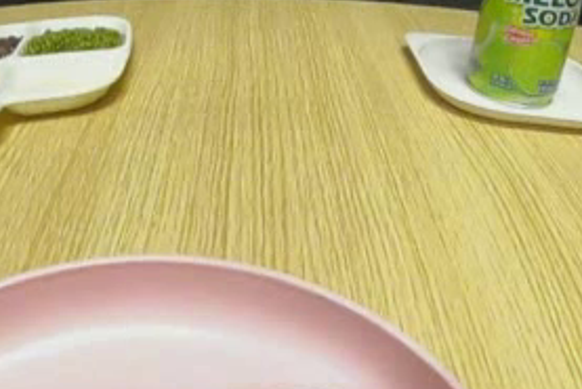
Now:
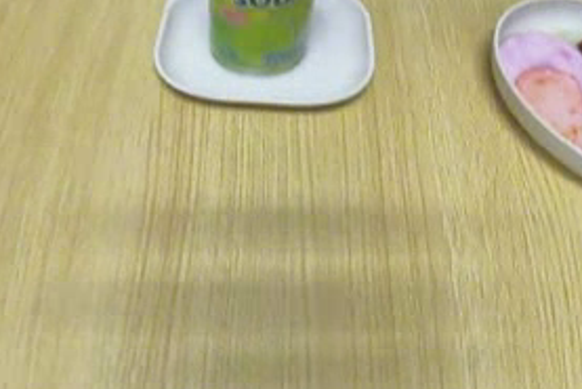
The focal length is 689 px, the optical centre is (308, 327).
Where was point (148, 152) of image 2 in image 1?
[464, 153]
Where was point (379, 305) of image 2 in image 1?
out of view
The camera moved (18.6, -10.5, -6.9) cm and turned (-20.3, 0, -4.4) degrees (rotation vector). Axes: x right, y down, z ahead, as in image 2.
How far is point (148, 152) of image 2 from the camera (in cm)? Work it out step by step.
Same point in image 1: (464, 153)
Lens distortion: too large to triangulate
Depth ≈ 36.6 cm
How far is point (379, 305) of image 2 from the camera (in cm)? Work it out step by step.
Same point in image 1: out of view, so can't triangulate
Depth ≈ 34.0 cm
